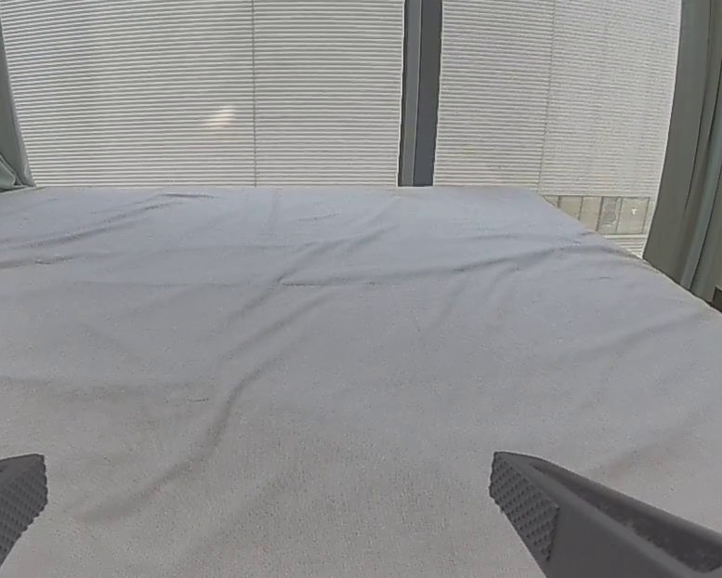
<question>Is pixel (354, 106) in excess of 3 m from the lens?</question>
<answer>no</answer>
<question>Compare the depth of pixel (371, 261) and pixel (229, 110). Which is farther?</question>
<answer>pixel (229, 110)</answer>
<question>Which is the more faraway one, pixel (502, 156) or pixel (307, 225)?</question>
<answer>pixel (502, 156)</answer>
